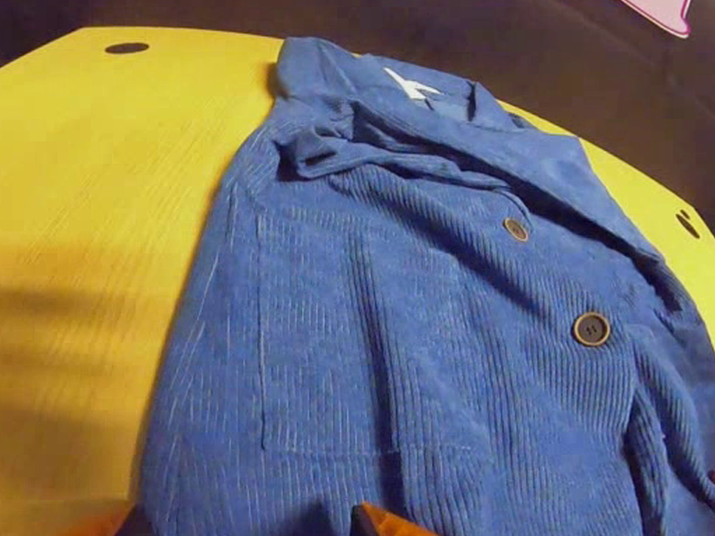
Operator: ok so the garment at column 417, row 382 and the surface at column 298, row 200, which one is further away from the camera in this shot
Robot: The surface at column 298, row 200 lies farther out.
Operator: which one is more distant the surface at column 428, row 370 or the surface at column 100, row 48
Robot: I'd go with the surface at column 100, row 48.
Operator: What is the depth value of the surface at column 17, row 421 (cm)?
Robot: About 13cm.
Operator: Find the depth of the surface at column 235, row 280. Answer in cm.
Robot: 20cm from the camera.
